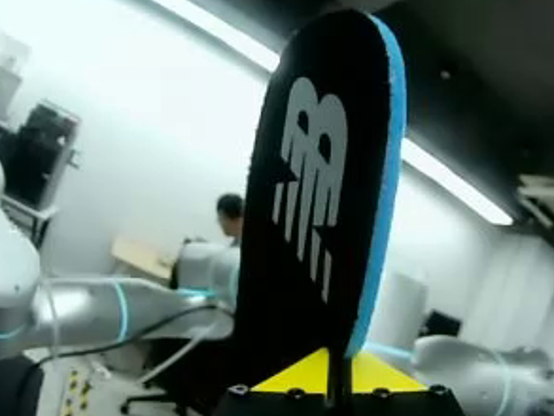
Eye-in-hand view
Prompt: In this picture, how far from the camera is point [534, 48]? Use a full sentence.
Response: From the lens, point [534, 48] is about 7.6 ft away.

Prompt: Figure out whether point [254, 6] or point [458, 229] is nearer the camera. Use a full sentence.
Response: Comparing point [458, 229] with point [254, 6], the nearer to the camera is point [254, 6].

Prompt: Is point [104, 4] located more distant from the camera compared to point [409, 74]? (yes/no)
Response: no

